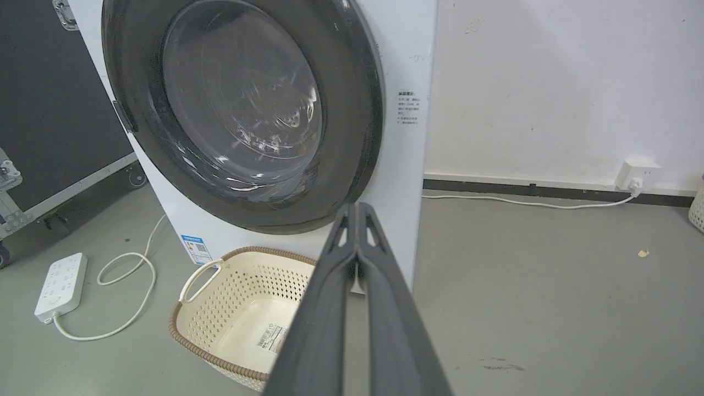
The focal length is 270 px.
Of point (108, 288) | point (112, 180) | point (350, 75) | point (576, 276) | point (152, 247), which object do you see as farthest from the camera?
point (112, 180)

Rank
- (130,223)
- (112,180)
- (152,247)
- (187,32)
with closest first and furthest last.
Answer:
(187,32) < (152,247) < (130,223) < (112,180)

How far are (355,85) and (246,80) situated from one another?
8.98 inches

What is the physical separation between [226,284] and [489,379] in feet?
1.923

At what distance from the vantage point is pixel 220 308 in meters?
0.607

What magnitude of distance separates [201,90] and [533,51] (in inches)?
33.92

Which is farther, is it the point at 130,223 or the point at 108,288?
the point at 130,223

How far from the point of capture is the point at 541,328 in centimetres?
57.7

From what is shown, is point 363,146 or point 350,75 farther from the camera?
point 363,146

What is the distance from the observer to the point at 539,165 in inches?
35.43

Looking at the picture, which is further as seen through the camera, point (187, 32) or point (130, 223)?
point (130, 223)

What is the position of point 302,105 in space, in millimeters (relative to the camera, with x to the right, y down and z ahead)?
(-82, -154, 458)

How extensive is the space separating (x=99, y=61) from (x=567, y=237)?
4.011 ft

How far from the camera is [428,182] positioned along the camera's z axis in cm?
103.6

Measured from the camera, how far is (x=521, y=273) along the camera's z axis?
70.5 centimetres

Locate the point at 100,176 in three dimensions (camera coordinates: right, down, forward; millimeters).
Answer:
(-1004, -78, 1044)

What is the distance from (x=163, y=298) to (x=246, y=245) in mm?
302

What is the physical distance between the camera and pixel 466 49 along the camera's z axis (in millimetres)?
784

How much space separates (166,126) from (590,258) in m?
1.082

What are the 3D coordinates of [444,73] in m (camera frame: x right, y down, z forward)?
(0.293, -0.380, 0.833)

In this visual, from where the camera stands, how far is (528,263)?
0.730 metres

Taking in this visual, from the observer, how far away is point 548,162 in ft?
2.919

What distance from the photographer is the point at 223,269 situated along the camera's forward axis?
1.996 feet
